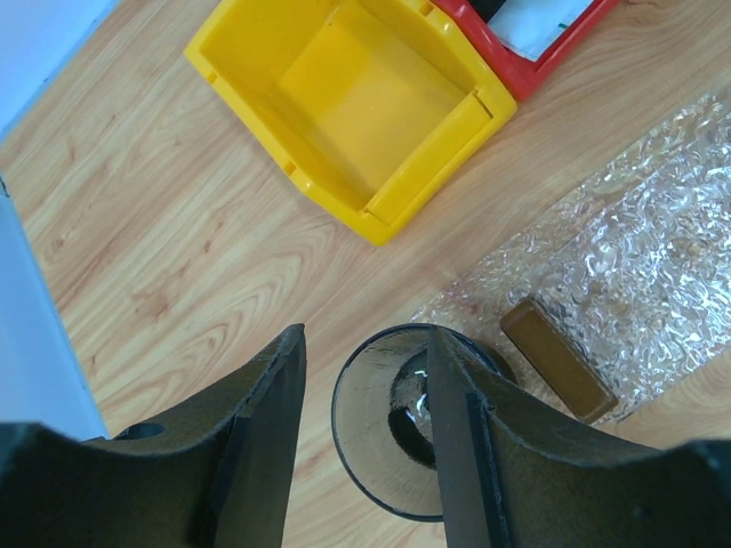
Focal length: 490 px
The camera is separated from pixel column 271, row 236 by 38.1 centimetres.
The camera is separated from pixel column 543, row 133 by 30.8 centimetres.
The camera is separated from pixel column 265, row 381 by 9.8 centimetres.
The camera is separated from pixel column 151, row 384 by 41.6 centimetres.
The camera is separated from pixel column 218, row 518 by 6.1 centimetres.
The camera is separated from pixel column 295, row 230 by 37.3 centimetres.
